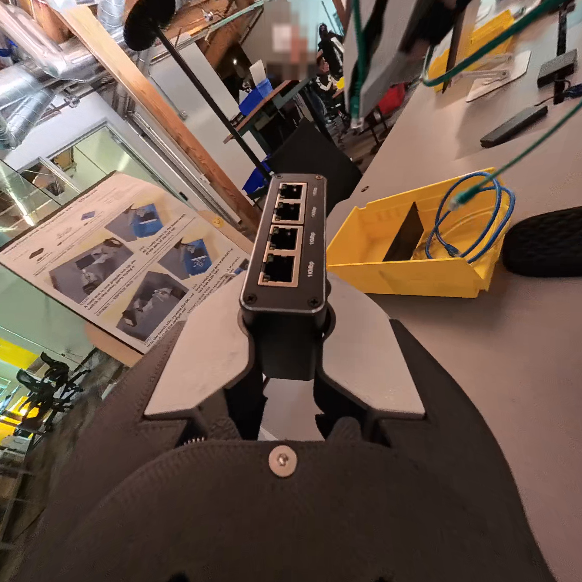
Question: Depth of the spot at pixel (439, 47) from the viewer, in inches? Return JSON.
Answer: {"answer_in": 64.5}

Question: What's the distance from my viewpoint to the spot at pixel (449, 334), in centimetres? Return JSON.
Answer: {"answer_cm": 37.3}

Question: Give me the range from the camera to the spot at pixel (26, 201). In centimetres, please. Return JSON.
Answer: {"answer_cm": 353.0}

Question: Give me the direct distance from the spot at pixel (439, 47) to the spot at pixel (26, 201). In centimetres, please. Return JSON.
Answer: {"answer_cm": 519.4}

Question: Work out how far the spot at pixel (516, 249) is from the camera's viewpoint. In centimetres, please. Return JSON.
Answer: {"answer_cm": 37.8}

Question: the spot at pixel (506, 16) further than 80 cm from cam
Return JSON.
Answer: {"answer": true}

